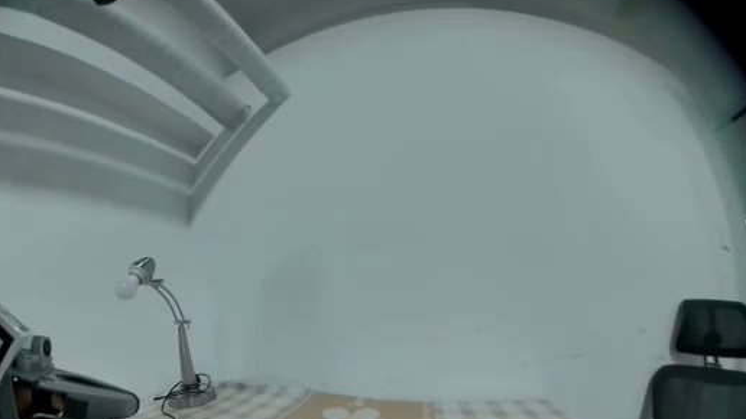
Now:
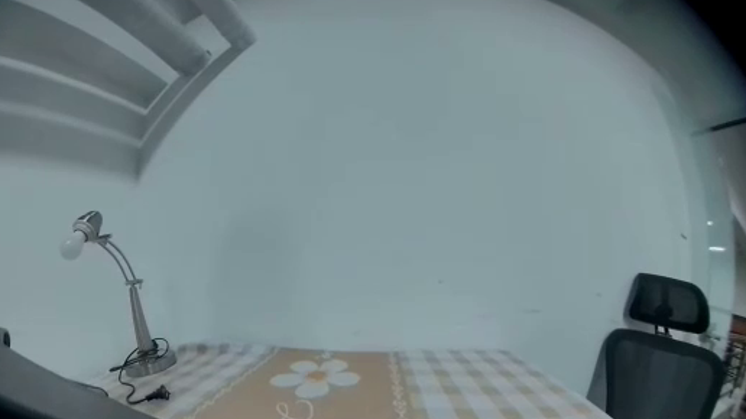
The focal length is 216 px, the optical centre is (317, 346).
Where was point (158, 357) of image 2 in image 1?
[199, 392]
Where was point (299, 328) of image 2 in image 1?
[335, 374]
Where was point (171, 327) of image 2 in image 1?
[216, 365]
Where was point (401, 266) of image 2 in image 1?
[435, 314]
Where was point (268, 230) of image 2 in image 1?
[306, 279]
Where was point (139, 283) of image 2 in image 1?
[187, 323]
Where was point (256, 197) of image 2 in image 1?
[296, 248]
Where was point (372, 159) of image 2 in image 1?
[404, 209]
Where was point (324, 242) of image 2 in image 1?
[360, 291]
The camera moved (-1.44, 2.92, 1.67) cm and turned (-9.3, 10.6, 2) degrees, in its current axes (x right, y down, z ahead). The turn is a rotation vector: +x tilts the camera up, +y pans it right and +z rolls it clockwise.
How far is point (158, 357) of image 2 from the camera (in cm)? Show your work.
In image 1: (199, 392)
Lens distortion: too large to triangulate
Estimated depth ≈ 52.8 cm
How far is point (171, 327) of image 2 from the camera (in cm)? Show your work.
In image 1: (216, 365)
Lens distortion: too large to triangulate
Estimated depth ≈ 71.7 cm
